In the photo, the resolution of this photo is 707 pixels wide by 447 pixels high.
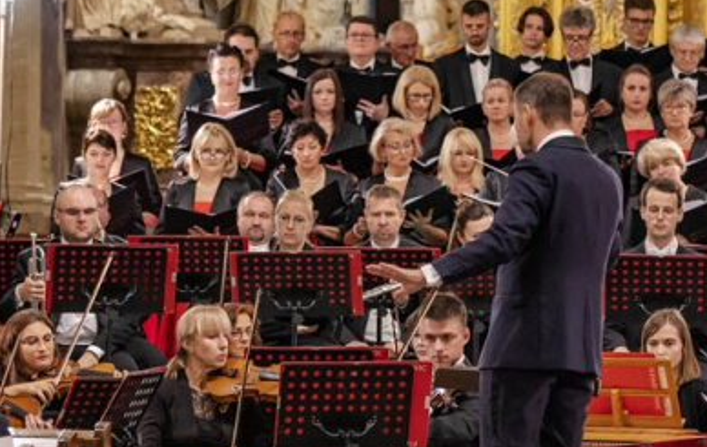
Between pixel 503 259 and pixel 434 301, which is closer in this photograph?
pixel 503 259

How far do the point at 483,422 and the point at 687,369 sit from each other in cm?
253

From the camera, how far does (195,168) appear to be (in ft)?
45.5

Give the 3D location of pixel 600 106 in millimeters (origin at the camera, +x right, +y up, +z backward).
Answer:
(1477, 698, -16177)

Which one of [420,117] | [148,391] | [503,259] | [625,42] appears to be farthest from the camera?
[625,42]

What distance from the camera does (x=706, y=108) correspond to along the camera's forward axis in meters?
16.0

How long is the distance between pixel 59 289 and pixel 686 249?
10.1ft

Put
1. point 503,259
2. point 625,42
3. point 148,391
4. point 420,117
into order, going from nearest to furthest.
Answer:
point 503,259 → point 148,391 → point 420,117 → point 625,42

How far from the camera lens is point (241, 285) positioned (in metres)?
11.6

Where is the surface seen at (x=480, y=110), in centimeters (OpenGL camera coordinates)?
(77, 68, -1636)

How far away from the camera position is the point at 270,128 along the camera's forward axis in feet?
51.0

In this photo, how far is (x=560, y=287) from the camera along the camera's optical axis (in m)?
8.51

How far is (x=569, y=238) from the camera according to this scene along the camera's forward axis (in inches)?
336

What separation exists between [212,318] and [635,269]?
94.9 inches

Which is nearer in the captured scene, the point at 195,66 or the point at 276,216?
the point at 276,216

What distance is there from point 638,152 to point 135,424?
4212 mm

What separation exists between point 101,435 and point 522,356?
1543mm

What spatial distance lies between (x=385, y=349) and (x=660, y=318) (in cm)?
115

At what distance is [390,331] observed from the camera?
1286 centimetres

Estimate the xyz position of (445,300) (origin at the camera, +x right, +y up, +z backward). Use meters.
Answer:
(0.37, -0.31, -10.82)

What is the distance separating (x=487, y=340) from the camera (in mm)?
8652

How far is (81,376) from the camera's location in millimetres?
9969

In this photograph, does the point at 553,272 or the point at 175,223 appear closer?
the point at 553,272
